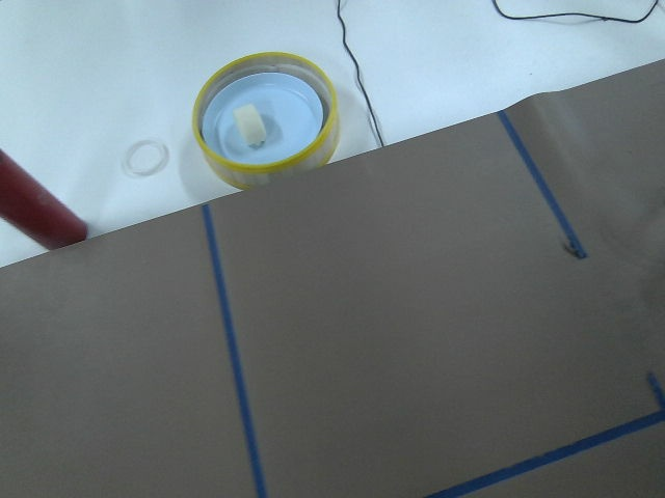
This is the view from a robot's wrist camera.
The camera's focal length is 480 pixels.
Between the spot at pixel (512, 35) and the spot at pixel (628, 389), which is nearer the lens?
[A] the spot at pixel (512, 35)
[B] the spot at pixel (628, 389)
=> B
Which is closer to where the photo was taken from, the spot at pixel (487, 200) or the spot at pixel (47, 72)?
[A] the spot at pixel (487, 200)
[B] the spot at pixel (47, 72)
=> A
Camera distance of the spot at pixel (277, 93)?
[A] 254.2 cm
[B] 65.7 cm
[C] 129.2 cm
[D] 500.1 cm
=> B
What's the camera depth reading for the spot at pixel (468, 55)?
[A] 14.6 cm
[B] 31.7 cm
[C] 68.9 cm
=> C
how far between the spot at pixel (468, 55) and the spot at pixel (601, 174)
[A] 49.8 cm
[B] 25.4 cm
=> B
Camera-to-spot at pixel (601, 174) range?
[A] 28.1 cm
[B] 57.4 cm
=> B
